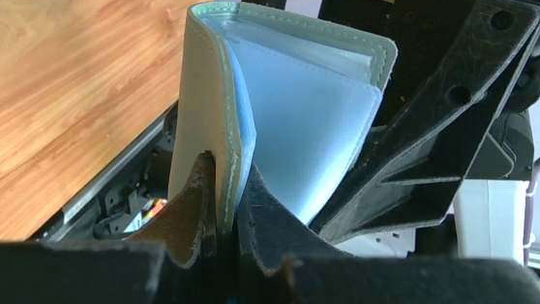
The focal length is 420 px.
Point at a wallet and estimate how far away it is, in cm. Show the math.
Pixel: (285, 72)
Endpoints: (179, 106), (361, 145)
Size in the image = √((361 - 179)² + (145 - 106)²) = 186 px
Real size ≈ 6.3 cm
Distance = focal length × real size / size in the image = 420 × 6.3 / 186 = 14.2 cm
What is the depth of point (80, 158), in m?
0.42
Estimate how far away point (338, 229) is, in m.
0.16
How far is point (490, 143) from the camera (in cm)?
26.8
